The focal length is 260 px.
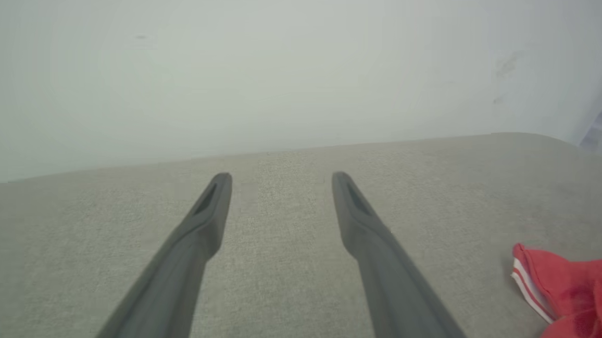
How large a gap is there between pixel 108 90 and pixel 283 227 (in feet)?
1.414

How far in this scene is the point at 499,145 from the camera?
453mm

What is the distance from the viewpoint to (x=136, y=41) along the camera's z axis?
41.5 centimetres

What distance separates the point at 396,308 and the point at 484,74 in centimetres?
76.2

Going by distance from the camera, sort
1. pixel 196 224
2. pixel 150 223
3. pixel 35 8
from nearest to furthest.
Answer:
pixel 196 224
pixel 150 223
pixel 35 8

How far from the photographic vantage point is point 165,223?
0.256 metres

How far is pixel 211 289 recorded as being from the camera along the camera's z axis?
19.9 cm

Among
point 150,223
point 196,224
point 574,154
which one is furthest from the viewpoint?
point 574,154

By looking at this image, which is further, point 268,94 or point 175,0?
point 268,94

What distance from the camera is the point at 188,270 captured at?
0.206ft

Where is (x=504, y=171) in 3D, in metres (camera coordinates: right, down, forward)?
(0.291, 0.004, 0.371)

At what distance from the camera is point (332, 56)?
1.694 ft

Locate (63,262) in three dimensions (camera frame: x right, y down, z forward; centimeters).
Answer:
(-20.9, 8.3, 21.0)

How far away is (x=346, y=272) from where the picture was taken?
21.8 centimetres

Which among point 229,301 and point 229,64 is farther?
point 229,64

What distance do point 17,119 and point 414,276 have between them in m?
0.667

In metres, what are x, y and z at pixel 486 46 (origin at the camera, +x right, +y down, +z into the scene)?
(0.432, -0.288, 0.594)

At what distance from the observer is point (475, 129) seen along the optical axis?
28.39 inches

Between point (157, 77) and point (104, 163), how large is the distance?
21.9 cm

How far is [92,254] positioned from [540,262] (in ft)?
1.275

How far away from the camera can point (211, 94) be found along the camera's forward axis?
0.491 meters

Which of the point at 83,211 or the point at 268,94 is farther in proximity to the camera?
the point at 268,94

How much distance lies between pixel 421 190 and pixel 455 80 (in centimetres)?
44.4
